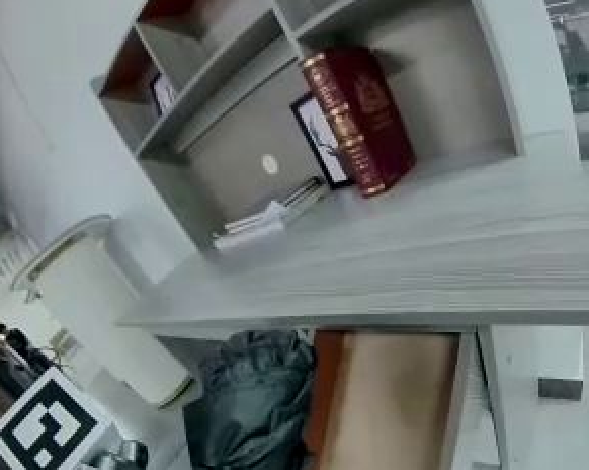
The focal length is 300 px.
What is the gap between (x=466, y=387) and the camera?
0.196 metres

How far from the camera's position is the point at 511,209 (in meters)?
0.236

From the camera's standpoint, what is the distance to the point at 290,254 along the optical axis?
1.453 feet

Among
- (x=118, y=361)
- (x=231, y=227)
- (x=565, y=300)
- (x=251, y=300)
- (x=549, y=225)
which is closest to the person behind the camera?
(x=565, y=300)

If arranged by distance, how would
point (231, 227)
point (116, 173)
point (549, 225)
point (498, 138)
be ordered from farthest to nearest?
point (116, 173) → point (231, 227) → point (498, 138) → point (549, 225)

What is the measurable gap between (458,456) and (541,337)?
65.3cm

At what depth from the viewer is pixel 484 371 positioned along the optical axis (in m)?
0.226

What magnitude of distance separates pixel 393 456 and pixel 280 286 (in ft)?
0.742

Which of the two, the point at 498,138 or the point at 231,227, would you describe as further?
the point at 231,227

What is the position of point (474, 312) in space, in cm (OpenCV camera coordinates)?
(10.2, 4.0, 15.0)

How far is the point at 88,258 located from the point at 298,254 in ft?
3.476

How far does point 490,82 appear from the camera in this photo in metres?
0.445

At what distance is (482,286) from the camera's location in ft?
0.541

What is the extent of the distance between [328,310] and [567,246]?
0.182m

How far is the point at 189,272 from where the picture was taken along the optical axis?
785mm

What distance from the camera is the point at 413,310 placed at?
180 millimetres

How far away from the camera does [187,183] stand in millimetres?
995

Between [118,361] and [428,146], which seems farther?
[118,361]

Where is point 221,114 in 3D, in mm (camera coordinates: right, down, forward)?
(-188, -311, 823)

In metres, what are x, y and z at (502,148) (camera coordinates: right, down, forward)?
(0.305, -0.151, 0.416)

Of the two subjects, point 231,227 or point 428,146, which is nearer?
point 428,146

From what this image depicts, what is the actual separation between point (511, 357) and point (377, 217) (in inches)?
9.19

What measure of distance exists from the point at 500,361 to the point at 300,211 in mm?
505
